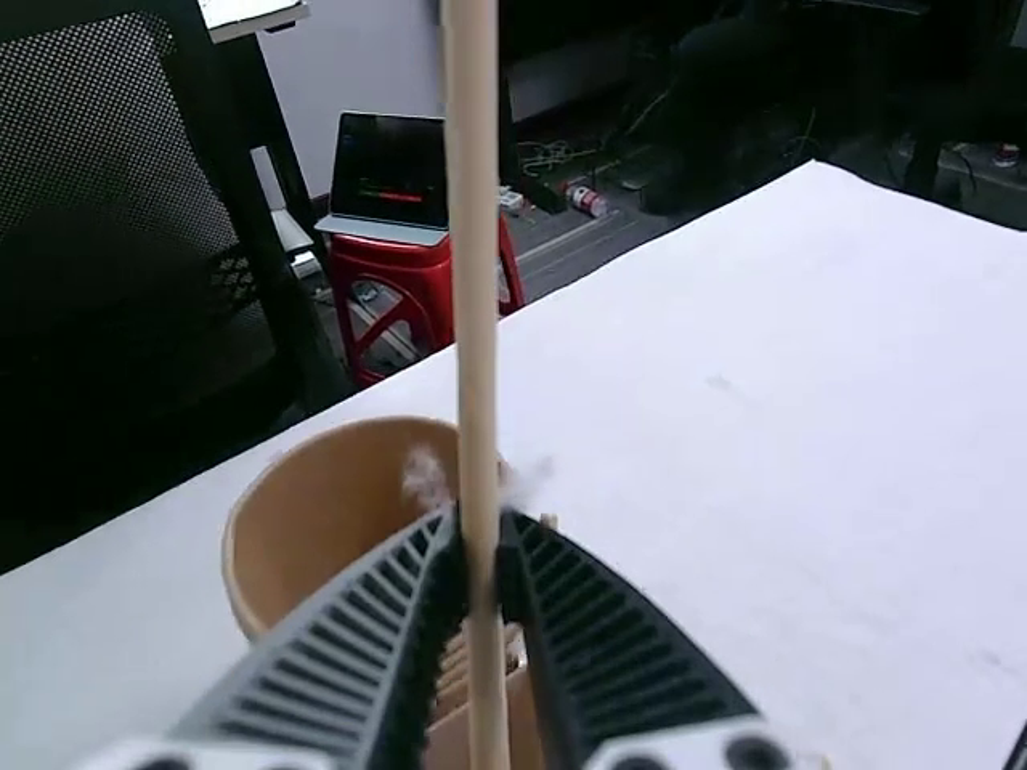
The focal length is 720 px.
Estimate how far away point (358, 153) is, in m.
1.28
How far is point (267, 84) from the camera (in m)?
1.62
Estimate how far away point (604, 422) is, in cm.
46.3
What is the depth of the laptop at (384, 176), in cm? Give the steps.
Actual span: about 21.0 cm
Edges: (381, 237), (388, 115)
Span in pixels = sqrt((388 - 381)^2 + (237 - 115)^2) = 122 px
Distance from the camera = focal length * actual span / span in pixels = 720 * 21.0 / 122 = 123.9 cm
